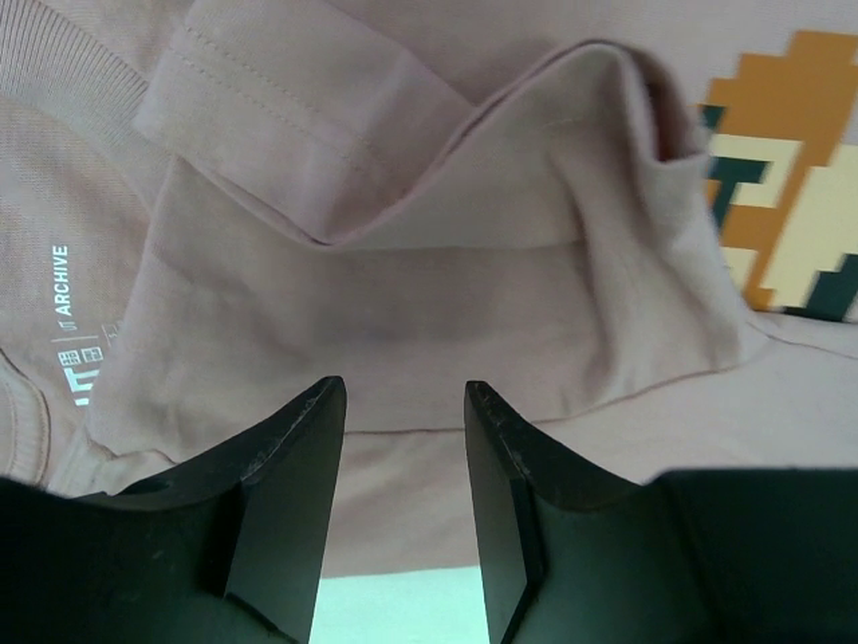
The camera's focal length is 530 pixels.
Which side of the frame, left or right, holds the graphic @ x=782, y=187?
A: left
B: right
B

If I crop the image to keep only what lies right of the gripper, will the graphic still be in the crop?
A: yes
B: no
A

